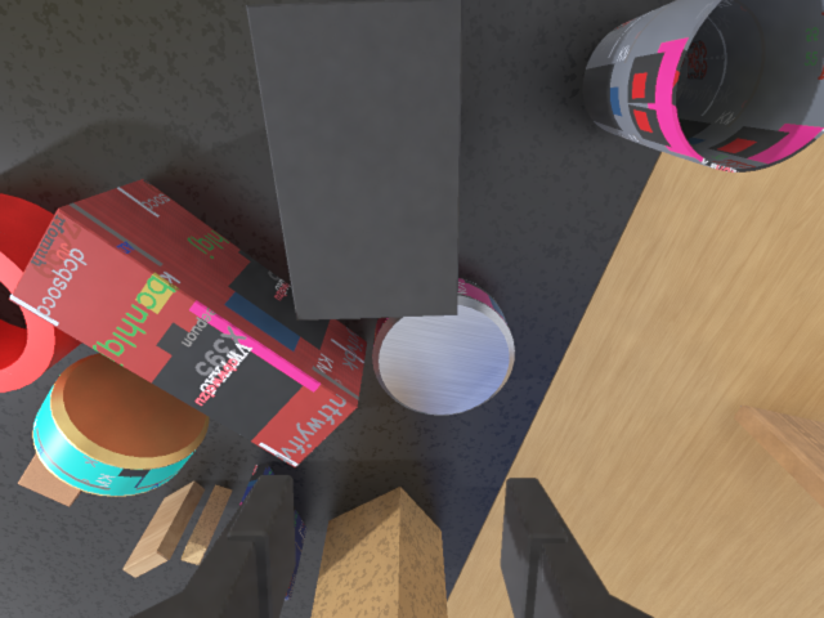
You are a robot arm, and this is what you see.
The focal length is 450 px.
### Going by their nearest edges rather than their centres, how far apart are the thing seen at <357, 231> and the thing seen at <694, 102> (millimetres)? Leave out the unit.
66

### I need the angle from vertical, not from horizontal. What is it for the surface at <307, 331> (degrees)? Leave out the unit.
0

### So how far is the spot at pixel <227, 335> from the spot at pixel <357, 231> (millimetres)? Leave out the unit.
81

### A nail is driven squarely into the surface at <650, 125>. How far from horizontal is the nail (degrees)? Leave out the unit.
2

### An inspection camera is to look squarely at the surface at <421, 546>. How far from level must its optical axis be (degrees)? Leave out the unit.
0

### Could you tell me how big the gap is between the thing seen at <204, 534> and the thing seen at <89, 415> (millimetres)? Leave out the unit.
63

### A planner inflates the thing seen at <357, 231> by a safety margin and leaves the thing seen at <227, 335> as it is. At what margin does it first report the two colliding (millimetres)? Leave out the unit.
17

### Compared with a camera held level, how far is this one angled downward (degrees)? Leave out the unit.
64

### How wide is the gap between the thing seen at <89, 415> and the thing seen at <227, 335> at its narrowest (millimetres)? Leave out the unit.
40

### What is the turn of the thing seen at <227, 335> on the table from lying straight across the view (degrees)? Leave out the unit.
42

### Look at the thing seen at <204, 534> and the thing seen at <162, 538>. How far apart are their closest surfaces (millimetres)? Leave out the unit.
6

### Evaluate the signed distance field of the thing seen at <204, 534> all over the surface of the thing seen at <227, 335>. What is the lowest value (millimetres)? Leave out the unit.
120

